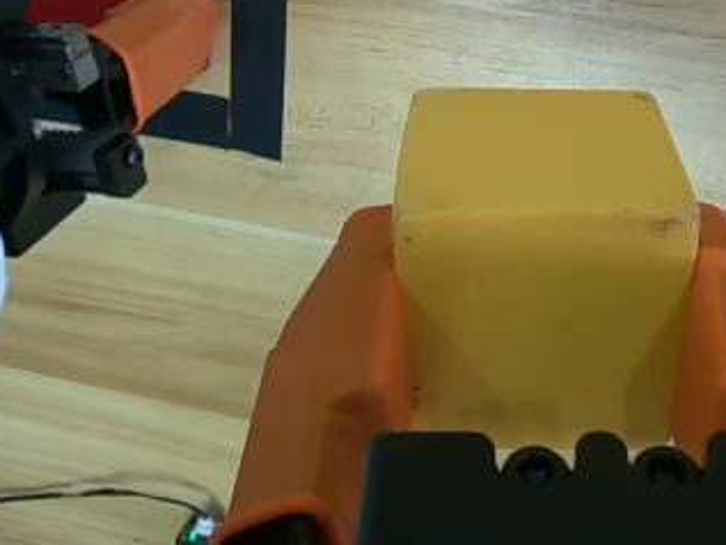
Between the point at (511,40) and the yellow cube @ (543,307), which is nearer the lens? the yellow cube @ (543,307)
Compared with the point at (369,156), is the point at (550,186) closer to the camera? yes
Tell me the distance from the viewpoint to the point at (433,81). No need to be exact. 30 centimeters
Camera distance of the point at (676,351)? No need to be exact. 13 centimeters
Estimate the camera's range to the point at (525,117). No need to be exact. 14 centimeters
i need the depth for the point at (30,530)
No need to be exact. 46 centimeters
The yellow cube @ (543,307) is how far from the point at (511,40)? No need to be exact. 18 centimeters
